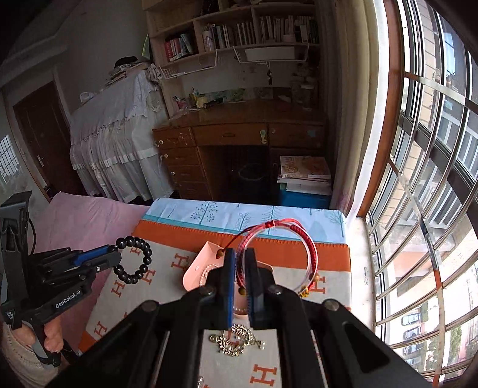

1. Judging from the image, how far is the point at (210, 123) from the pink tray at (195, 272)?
36.1 in
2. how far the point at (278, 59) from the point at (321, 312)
47.9 in
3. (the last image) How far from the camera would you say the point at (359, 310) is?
20.5 in
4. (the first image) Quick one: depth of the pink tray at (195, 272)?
15.9 in
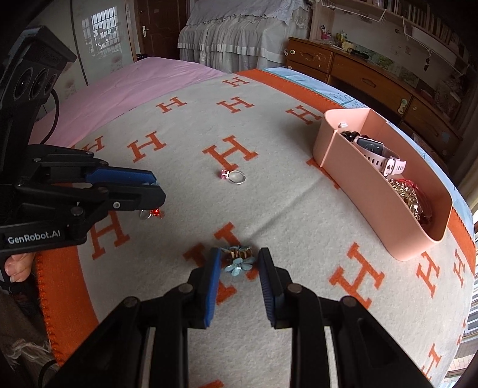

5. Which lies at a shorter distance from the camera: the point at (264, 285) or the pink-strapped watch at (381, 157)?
the point at (264, 285)
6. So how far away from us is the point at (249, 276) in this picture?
4.6 in
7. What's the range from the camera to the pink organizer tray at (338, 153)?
6.0 in
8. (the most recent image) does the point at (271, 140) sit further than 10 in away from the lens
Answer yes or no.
no
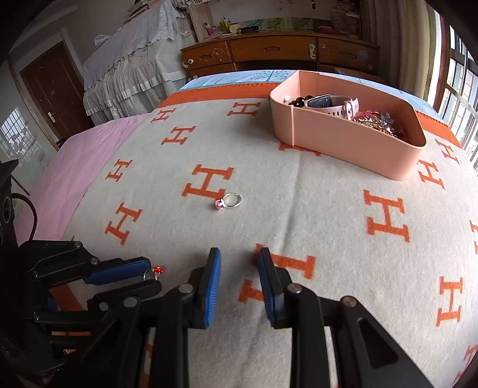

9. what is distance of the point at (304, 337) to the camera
1.8 in
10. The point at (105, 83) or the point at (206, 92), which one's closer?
the point at (206, 92)
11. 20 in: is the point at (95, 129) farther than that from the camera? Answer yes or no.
yes
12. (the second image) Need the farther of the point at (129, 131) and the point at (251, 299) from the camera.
the point at (129, 131)
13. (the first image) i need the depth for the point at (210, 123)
42.4 in
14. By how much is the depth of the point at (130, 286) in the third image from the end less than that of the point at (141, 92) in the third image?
29.3 in
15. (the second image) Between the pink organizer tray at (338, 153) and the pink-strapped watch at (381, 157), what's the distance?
1.8 in
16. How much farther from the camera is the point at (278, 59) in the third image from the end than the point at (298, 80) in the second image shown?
20.5 in
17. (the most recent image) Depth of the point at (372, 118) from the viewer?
7.2 in
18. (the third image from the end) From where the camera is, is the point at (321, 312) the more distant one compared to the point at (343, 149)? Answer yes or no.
no
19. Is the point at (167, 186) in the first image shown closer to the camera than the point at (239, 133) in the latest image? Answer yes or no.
no
